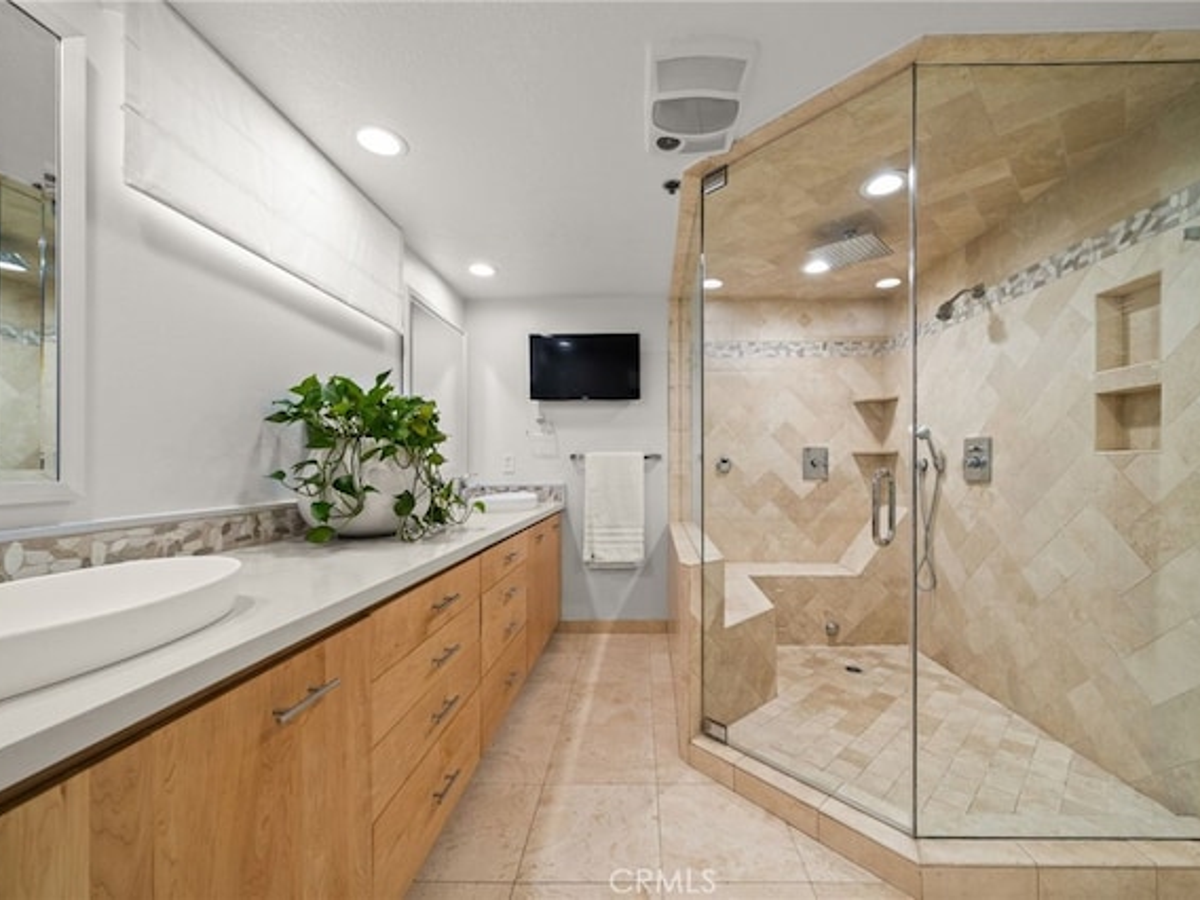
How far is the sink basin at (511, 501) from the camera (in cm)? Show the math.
Edges: (477, 500), (538, 496)
Real size ≈ 34.7 cm
Apparent size = √((538 - 477)² + (500 - 496)²) = 61 px
Focal length ≈ 460 px
Distance = focal length · real size / apparent size = 460 · 34.7 / 61 = 261.7 cm
